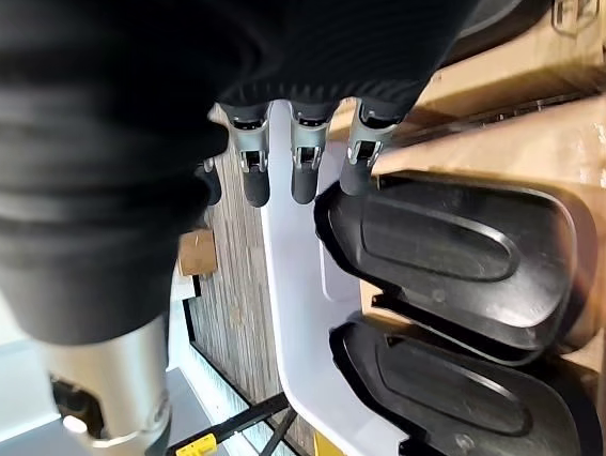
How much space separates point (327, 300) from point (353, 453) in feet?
0.621

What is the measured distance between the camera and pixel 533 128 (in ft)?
0.873

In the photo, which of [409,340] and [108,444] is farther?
[409,340]

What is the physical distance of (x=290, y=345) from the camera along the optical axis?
460mm

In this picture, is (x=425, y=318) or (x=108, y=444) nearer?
(x=108, y=444)

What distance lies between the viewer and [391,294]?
380 millimetres

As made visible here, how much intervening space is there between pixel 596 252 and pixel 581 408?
0.114 meters

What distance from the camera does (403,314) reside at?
365mm

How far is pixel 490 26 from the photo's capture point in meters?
0.230

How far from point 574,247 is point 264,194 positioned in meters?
0.216

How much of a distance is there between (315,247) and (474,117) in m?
0.242

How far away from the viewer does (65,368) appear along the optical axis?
59 mm

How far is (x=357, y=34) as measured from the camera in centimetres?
6.7

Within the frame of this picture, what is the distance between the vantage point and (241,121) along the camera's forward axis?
133 millimetres

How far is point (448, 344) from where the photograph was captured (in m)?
0.326

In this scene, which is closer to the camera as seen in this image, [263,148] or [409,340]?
[263,148]

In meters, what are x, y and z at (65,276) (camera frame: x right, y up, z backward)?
(-0.038, -0.008, -0.052)

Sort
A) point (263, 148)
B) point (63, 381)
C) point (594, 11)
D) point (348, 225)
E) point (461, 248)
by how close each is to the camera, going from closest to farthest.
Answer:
1. point (63, 381)
2. point (263, 148)
3. point (594, 11)
4. point (461, 248)
5. point (348, 225)

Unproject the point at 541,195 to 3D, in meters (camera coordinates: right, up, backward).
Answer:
(0.168, 0.023, -0.248)

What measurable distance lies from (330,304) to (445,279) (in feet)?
0.651

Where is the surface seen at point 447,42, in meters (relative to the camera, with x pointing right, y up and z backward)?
(0.030, 0.039, -0.074)

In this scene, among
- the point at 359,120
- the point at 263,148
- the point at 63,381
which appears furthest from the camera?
the point at 263,148

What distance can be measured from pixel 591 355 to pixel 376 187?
0.742ft
